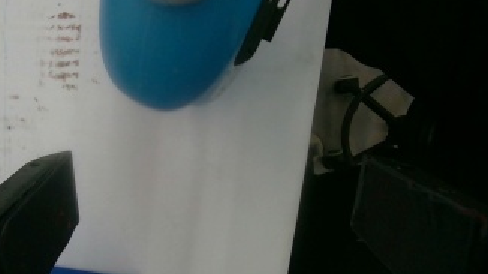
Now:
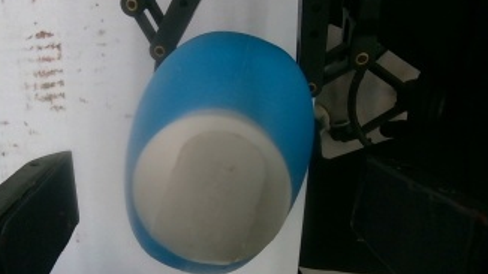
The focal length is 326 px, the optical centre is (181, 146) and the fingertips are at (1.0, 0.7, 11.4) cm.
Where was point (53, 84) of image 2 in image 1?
[68, 63]
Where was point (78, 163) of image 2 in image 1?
[82, 146]
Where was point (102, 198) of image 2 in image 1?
[101, 180]
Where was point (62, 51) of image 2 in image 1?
[81, 33]
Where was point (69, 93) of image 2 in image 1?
[83, 73]
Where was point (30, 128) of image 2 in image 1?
[40, 103]
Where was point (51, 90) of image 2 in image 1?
[66, 69]
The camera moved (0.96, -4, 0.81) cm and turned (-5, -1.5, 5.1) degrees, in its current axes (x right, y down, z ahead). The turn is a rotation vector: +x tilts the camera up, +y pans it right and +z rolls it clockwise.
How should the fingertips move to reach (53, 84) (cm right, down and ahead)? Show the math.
In image 1: (68, 63)
Lens distortion: small
Corrected for the turn = (68, 63) rotated by (5, 1.5, -5.1) degrees = (66, 43)
Parallax in y = 43 − 84 = -41 px
Pixels from centre = 43 − 146 = -103 px
Depth = (focal length × move down − pixels from centre × move ahead) / parallax = (326 × (-4) − (-103) × 0.81) / (-41) = (-1304 − (-83.43)) / (-41) = -1220.57 / (-41) = 29.8 cm
Right of the camera = (x − centre x) × depth / focal length = (53 − 181) × 29.8 / 326 = -11.7 cm
Down from the camera = (y − centre y) × depth / focal length = (84 − 146) × 29.8 / 326 = -5.7 cm
Offset = (right, down, depth) − fingertips = (-11.7, -5.7, 29.8) − (1.0, 0.7, 11.4) = (-12.7, -6.4, 18.4) cm
If I closed now, would that point be between the fingertips? no
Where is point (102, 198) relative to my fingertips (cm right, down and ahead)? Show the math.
In image 1: (101, 180)
Lens distortion: small
Corrected for the turn = (101, 180) rotated by (5, 1.5, -5.1) degrees = (112, 158)
Parallax in y = 158 − 198 = -40 px
Pixels from centre = 158 − 146 = 12 px
Depth = (focal length × move down − pixels from centre × move ahead) / parallax = (326 × (-4) − 12 × 0.81) / (-40) = (-1304 − 9.72) / (-40) = -1313.72 / (-40) = 32.8 cm
Right of the camera = (x − centre x) × depth / focal length = (102 − 181) × 32.8 / 326 = -7.9 cm
Down from the camera = (y − centre y) × depth / focal length = (198 − 146) × 32.8 / 326 = 5.2 cm
Offset = (right, down, depth) − fingertips = (-7.9, 5.2, 32.8) − (1.0, 0.7, 11.4) = (-8.9, 4.5, 21.4) cm
If I closed now, would that point be between the fingertips? no
